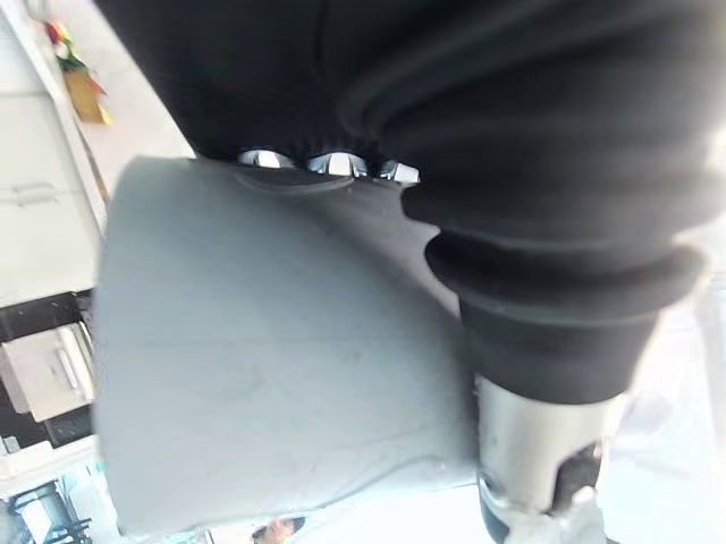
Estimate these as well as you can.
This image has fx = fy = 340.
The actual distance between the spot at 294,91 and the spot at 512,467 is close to 9 cm.
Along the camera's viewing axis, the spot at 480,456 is 8 cm out.
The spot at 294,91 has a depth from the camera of 6 cm.
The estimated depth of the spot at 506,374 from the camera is 6 cm.
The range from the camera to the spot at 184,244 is 7 cm.
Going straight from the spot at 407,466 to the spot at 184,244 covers 7 cm.
